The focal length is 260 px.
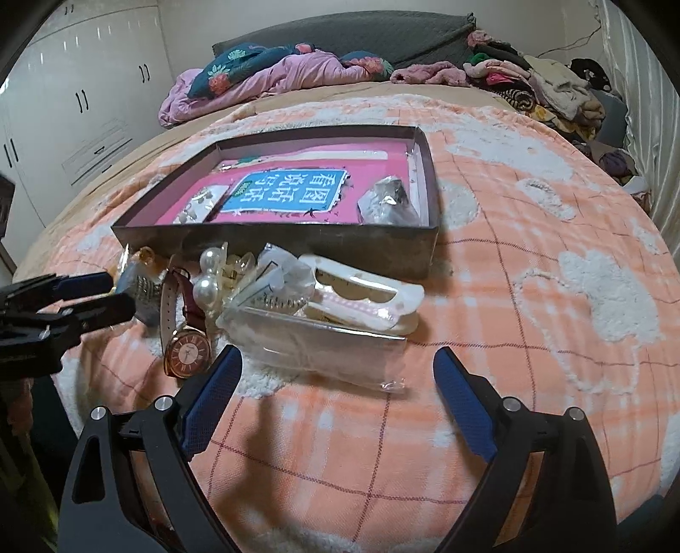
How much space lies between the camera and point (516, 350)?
0.113 metres

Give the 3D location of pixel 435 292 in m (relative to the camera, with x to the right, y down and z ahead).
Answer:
(0.060, 0.008, 0.152)

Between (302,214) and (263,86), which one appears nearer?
(302,214)

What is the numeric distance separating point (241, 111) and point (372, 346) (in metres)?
0.859

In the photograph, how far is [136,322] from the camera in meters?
0.164

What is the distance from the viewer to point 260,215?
0.221m

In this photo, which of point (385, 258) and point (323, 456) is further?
point (385, 258)

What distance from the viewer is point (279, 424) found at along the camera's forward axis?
11.3 cm

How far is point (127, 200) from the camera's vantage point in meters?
0.364

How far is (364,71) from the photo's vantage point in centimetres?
112.0

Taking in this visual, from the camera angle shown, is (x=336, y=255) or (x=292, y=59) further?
(x=292, y=59)

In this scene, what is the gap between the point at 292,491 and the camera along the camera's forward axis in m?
0.089

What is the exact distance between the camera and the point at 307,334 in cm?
11.4

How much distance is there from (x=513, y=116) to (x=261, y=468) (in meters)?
0.804

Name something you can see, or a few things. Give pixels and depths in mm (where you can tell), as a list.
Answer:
- shallow dark box (274, 238)
- watch (187, 349): 134 mm

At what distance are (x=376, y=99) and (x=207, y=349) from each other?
2.475 ft

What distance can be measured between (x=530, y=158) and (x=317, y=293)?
0.393 meters

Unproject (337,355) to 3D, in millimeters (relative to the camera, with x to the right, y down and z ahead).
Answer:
(0, 34, 114)
